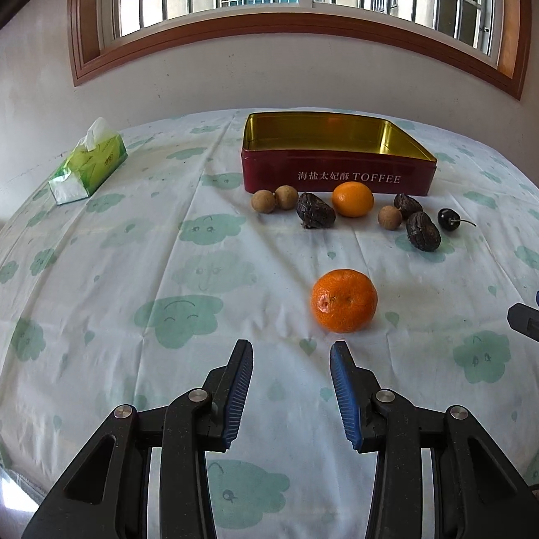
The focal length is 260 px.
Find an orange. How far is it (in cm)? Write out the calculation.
Location: (345, 298)
Edges: (310, 301), (377, 301)
Span in pixels = 377 − 310 = 67 px
Actual span ≈ 4.2 cm
Depth = focal length × actual span ÷ span in pixels = 260 × 4.2 ÷ 67 = 16.3 cm
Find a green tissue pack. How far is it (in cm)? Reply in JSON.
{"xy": [100, 152], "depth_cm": 29.4}
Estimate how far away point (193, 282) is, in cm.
19.1
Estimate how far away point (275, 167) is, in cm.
24.6
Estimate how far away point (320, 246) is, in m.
0.219
